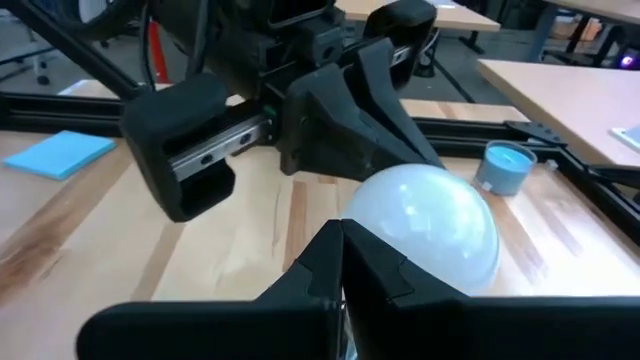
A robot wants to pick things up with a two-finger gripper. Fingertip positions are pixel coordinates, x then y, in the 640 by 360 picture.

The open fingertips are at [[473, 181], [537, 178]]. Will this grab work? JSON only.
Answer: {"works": true}

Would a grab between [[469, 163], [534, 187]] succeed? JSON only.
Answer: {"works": true}

